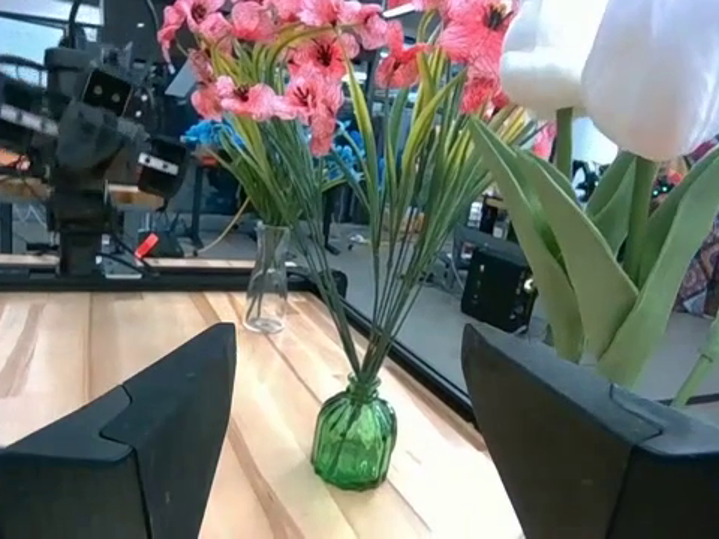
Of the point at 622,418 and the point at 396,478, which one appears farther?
the point at 396,478

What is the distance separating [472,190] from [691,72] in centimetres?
16.5

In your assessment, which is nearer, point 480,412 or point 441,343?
point 480,412

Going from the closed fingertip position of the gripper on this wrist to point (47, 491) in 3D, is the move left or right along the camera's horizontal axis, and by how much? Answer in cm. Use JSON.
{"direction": "left", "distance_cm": 2.7}

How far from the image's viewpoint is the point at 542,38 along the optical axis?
142mm

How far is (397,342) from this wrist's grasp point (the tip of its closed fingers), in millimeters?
541

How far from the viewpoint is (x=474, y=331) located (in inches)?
4.09

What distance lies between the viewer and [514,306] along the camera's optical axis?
11.171 feet

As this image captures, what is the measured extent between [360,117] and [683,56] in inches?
7.20

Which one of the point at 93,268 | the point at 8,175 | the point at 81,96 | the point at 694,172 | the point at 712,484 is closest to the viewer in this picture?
the point at 712,484

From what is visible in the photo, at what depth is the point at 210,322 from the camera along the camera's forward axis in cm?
64.1

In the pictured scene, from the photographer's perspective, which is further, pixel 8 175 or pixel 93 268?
pixel 8 175

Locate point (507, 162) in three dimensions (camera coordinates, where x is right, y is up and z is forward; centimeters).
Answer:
(4.9, 3.6, 16.6)

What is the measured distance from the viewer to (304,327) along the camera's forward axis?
68.3cm

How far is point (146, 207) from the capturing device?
164.3 centimetres

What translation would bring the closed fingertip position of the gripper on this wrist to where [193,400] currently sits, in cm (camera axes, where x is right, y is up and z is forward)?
(-2.6, -0.3, -3.5)

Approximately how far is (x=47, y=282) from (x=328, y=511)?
20.73 inches

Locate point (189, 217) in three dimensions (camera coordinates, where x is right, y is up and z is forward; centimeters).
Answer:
(-158.3, 48.1, 438.6)

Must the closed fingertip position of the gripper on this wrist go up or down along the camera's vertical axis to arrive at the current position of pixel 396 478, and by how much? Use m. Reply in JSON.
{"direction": "down", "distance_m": 0.153}

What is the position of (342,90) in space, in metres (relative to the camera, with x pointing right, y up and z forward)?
(-0.010, 0.100, 0.271)

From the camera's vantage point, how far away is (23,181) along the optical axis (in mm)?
1514

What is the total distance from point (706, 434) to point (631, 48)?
8.2cm

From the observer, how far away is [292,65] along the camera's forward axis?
0.285 meters

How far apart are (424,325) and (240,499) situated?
3041 millimetres

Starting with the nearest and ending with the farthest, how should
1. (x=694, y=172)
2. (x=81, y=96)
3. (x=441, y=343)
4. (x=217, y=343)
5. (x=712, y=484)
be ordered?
(x=712, y=484), (x=217, y=343), (x=694, y=172), (x=81, y=96), (x=441, y=343)

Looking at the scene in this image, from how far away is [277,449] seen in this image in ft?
1.339

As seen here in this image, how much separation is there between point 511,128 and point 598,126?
0.119 meters
